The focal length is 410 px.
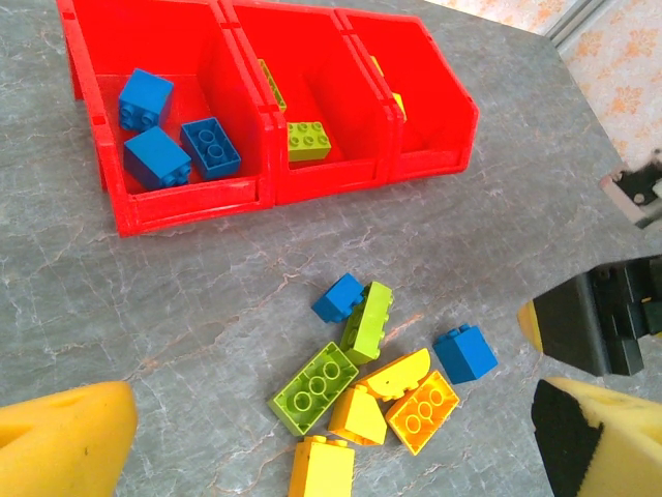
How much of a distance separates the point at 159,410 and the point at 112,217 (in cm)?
14.7

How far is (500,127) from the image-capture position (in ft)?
1.916

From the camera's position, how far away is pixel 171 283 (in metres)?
0.305

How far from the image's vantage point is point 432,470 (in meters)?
0.323

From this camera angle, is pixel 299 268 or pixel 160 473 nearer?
pixel 160 473

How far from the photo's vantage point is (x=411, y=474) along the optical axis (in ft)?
1.033

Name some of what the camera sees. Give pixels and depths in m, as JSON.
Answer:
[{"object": "red containers", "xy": [186, 202], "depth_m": 0.293}]

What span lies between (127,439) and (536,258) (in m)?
0.497

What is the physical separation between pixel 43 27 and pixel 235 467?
0.399 m

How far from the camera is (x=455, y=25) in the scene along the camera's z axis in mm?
668

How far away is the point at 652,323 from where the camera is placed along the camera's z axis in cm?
22.4

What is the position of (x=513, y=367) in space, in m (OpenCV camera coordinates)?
(0.187, 0.117, 0.402)

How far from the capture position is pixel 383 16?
0.436 m

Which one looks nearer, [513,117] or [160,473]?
[160,473]

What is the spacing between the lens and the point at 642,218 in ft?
0.809

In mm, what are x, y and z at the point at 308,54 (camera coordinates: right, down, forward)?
(-18, -206, 428)

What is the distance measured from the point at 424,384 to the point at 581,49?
82.1 centimetres

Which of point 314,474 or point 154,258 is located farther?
point 154,258
